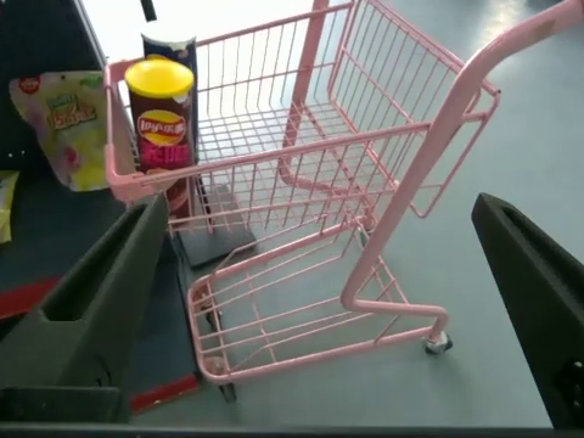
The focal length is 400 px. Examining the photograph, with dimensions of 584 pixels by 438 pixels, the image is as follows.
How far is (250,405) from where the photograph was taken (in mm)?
960

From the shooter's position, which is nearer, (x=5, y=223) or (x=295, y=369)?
(x=5, y=223)

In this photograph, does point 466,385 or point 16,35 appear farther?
point 466,385

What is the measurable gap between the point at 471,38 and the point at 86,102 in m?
2.261

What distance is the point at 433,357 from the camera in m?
1.038

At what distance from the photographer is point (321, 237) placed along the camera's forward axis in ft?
3.790

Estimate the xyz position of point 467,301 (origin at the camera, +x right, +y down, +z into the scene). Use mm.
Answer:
(501, 236, 1143)

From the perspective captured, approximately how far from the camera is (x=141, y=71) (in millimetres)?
405

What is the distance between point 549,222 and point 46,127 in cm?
144.6

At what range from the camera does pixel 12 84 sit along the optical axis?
2.109 feet

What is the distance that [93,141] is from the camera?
0.683 m

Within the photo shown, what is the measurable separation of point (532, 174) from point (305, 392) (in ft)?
3.753

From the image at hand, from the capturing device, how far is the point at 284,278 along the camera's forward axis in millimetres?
1169

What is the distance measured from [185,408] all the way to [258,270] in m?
0.415

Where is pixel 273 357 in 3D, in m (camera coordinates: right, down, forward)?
(-0.048, 0.349, 1.005)

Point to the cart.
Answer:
[265,152]

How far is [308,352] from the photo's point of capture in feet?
3.401

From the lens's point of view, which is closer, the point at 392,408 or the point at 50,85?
the point at 50,85
